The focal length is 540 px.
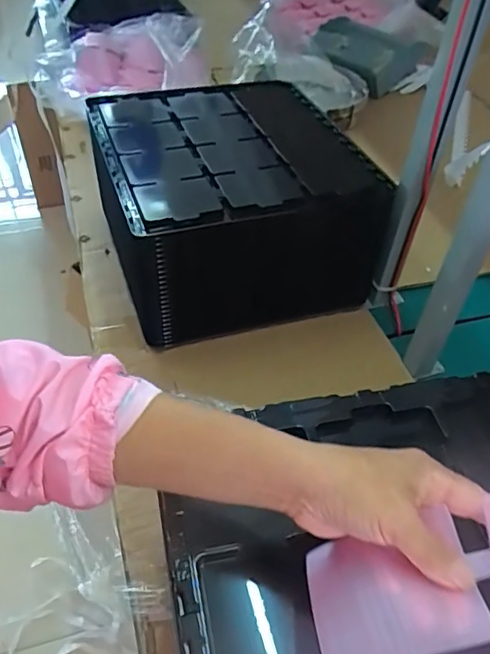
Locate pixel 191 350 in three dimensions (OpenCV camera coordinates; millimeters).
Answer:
(-75, 33, 745)

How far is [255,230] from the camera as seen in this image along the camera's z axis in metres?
0.653

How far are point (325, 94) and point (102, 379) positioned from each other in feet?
3.691

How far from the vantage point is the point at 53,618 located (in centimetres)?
114.7

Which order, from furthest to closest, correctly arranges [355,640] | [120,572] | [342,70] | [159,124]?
[342,70] > [159,124] > [120,572] > [355,640]

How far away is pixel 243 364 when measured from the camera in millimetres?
759

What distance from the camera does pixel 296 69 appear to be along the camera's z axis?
127.3 centimetres

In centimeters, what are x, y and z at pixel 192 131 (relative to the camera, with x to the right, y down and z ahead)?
(-7.8, -28.9, 81.6)

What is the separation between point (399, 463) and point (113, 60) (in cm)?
137.8

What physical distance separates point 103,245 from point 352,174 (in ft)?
1.346

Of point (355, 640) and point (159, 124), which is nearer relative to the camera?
point (355, 640)

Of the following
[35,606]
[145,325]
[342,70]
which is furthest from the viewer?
[342,70]

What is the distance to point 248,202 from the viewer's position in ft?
2.196

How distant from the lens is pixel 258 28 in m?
1.210

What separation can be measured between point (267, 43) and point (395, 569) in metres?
1.078

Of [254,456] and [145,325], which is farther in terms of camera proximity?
[145,325]

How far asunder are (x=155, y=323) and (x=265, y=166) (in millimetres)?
256

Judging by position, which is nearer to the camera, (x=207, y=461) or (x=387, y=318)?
(x=207, y=461)

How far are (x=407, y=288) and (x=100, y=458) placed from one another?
2.212 ft

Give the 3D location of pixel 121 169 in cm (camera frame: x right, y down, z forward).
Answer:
(-16.2, -20.5, 71.7)

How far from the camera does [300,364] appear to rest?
2.508ft

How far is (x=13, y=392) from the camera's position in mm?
293

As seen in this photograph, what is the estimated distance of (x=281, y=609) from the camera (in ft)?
1.267
